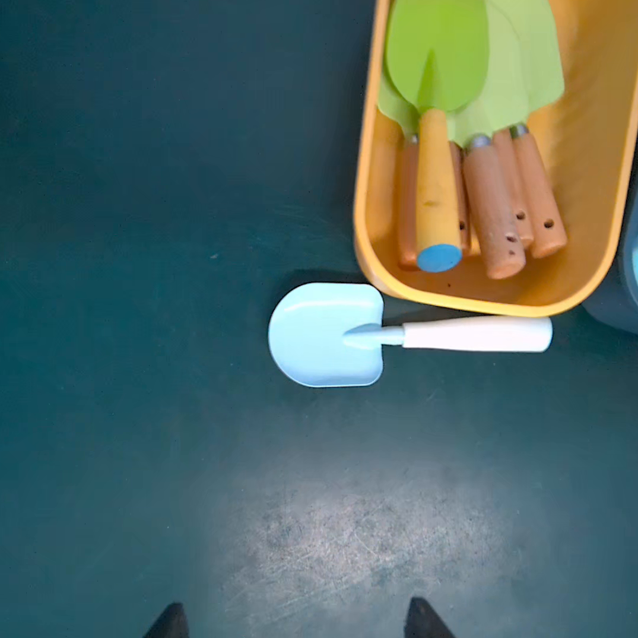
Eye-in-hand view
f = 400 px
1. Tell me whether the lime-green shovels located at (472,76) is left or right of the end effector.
Right
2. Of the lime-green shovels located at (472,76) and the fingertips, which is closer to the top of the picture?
The lime-green shovels located at (472,76)
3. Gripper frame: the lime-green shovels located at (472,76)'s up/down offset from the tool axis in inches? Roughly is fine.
Up by 5 inches
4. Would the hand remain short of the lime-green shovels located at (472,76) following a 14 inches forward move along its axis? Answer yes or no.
No
